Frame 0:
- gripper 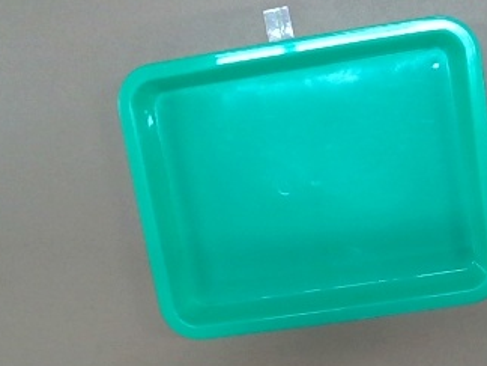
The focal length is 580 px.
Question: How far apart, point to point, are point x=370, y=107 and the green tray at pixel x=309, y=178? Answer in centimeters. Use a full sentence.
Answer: Point x=370, y=107 and the green tray at pixel x=309, y=178 sit about 9.0 cm from each other.

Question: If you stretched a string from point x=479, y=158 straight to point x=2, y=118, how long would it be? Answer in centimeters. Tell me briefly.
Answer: As the crow flies, point x=479, y=158 to point x=2, y=118 is 46.4 cm.

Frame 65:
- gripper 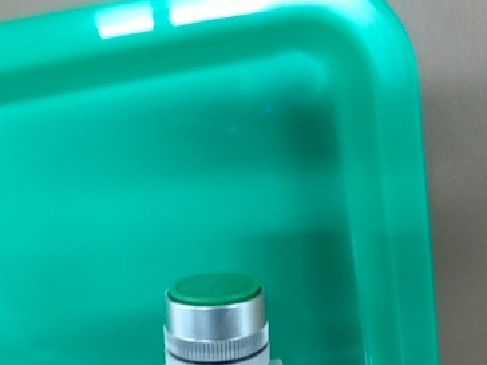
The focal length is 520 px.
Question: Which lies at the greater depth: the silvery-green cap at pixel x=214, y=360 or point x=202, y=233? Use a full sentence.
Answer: When the silvery-green cap at pixel x=214, y=360 and point x=202, y=233 are compared by camera distance, the farther is point x=202, y=233.

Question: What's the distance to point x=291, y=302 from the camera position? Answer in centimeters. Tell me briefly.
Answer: Point x=291, y=302 lies at roughly 21.1 cm from the camera.

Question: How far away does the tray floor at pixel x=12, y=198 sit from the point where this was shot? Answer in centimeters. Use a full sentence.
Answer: The tray floor at pixel x=12, y=198 appears at a camera distance of 20.9 cm.

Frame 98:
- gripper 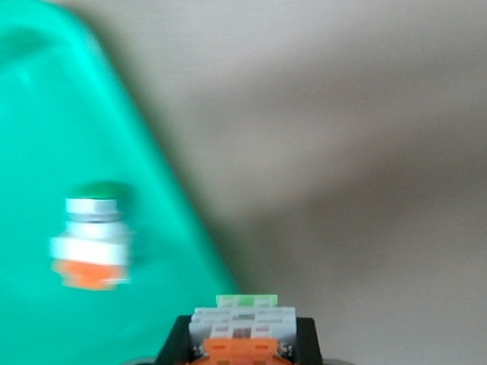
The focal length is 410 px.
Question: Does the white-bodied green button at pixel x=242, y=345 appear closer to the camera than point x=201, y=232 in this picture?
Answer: yep

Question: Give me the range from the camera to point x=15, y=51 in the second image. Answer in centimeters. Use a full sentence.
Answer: The depth of point x=15, y=51 in the second image is 17.3 cm.

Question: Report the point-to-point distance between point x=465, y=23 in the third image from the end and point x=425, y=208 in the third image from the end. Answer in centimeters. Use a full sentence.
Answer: A straight line from point x=465, y=23 in the third image from the end to point x=425, y=208 in the third image from the end would be 17.6 cm long.

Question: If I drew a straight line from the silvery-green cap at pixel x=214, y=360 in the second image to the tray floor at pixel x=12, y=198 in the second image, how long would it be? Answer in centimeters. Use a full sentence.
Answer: The distance separating the silvery-green cap at pixel x=214, y=360 in the second image and the tray floor at pixel x=12, y=198 in the second image is roughly 12.1 cm.

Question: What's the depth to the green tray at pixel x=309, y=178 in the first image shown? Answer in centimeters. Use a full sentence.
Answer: The green tray at pixel x=309, y=178 in the first image shown is at a depth of 56.3 cm.

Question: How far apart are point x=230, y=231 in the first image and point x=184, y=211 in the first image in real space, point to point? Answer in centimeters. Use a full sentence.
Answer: distance from point x=230, y=231 in the first image to point x=184, y=211 in the first image is roughly 5.0 cm

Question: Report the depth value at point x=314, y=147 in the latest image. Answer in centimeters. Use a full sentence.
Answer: Measured from the camera, point x=314, y=147 in the latest image is 24.5 cm away.

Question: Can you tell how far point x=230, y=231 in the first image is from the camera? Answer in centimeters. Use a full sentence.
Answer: The range from the camera to point x=230, y=231 in the first image is 58.7 cm.

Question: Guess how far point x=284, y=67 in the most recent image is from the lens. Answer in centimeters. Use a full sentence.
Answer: The camera's distance to point x=284, y=67 in the most recent image comes out to 23.0 cm.

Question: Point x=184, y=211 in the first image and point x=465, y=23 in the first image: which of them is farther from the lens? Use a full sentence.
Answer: Measured from the camera, the farther of point x=184, y=211 in the first image and point x=465, y=23 in the first image is point x=184, y=211 in the first image.

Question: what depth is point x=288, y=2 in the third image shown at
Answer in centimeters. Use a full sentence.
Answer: The range from the camera to point x=288, y=2 in the third image shown is 21.7 cm.

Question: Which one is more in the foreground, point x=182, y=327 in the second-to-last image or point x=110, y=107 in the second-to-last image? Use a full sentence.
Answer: Of point x=182, y=327 in the second-to-last image and point x=110, y=107 in the second-to-last image, nearest the camera position is point x=182, y=327 in the second-to-last image.

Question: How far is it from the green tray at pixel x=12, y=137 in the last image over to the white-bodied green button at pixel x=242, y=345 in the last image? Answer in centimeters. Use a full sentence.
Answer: Between the green tray at pixel x=12, y=137 in the last image and the white-bodied green button at pixel x=242, y=345 in the last image, the distance is 20.8 cm.

